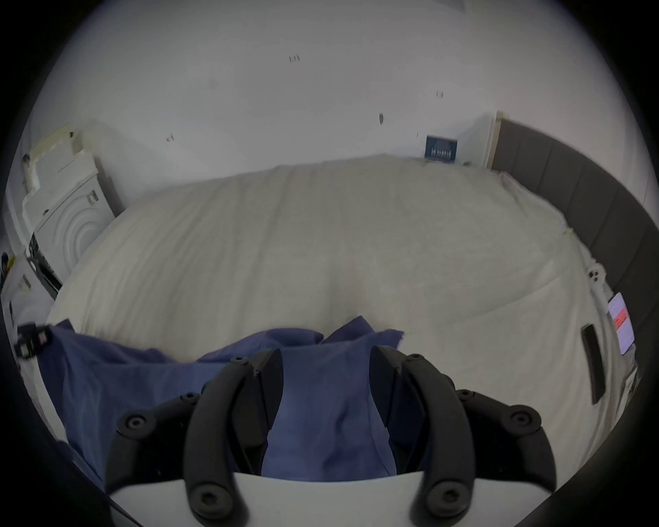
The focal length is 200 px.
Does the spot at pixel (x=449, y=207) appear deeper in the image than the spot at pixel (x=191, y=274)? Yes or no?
Yes.
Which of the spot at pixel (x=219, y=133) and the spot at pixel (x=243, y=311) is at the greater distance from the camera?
The spot at pixel (x=219, y=133).
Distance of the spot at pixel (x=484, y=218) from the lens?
Approximately 349 mm.
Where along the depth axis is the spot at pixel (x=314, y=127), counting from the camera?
Approximately 660 mm.
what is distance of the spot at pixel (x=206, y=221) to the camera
Approximately 401 mm.
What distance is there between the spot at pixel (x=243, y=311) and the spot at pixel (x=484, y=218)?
Approximately 506 mm.
